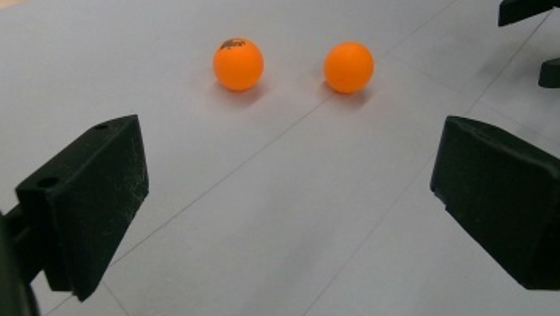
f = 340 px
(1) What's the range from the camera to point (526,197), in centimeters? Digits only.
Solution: 7.0
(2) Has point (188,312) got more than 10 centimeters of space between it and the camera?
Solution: yes
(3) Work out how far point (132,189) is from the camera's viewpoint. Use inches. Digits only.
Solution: 3.4
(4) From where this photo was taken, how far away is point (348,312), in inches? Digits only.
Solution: 7.0
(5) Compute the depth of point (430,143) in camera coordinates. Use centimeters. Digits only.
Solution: 26.3
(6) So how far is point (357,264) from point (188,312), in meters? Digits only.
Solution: 0.096
